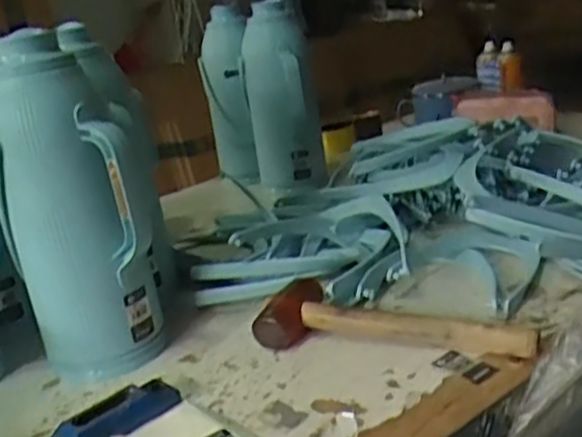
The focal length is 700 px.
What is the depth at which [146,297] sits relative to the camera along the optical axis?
77.8 centimetres

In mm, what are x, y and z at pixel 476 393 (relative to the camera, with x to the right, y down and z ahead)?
(168, 158, 633)

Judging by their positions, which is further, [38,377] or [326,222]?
[326,222]

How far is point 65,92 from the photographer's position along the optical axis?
0.696 meters

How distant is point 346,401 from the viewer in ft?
2.095

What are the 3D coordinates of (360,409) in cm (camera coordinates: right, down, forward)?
(6.2, 17.1, 62.3)

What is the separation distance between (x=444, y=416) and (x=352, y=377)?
10.5cm

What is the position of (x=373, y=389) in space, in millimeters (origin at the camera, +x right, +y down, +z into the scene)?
(77, 160, 653)

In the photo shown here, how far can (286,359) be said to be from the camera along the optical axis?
0.734 metres

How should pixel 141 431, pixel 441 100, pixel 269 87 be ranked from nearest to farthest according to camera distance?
1. pixel 141 431
2. pixel 269 87
3. pixel 441 100

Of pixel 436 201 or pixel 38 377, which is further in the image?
pixel 436 201

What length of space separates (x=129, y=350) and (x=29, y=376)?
0.442ft

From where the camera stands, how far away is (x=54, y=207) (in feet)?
2.351

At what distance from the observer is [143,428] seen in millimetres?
634

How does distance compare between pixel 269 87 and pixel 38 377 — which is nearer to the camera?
pixel 38 377

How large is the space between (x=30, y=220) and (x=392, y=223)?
45.8 centimetres

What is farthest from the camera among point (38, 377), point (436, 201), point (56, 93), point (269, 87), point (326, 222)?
point (269, 87)

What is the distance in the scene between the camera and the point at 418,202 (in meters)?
1.092

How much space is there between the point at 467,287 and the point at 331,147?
3.242 feet

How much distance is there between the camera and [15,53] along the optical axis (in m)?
0.705

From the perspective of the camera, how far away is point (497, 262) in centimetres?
92.9

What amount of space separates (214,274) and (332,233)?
7.11 inches

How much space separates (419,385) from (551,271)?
27.5cm
